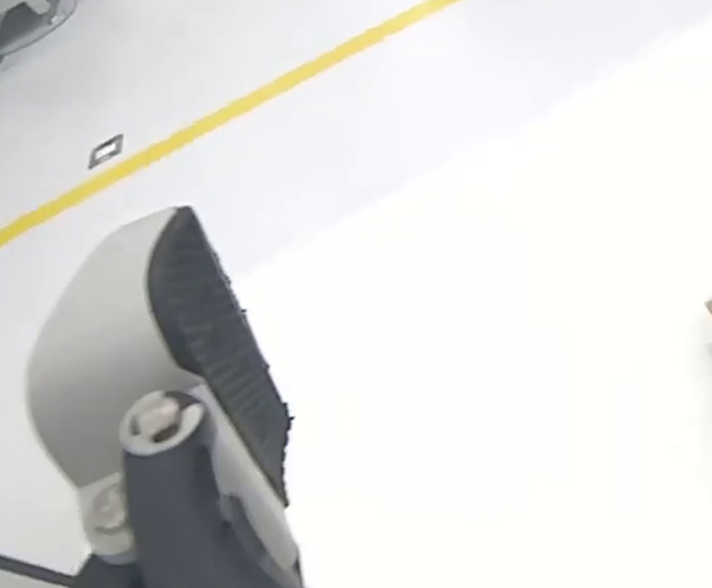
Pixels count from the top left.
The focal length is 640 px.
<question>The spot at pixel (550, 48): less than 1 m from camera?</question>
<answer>no</answer>
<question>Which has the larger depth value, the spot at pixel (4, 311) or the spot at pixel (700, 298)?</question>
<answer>the spot at pixel (4, 311)</answer>
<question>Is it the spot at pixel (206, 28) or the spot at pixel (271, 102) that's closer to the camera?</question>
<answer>the spot at pixel (271, 102)</answer>
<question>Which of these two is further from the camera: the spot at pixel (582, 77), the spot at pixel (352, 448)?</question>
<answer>the spot at pixel (582, 77)</answer>
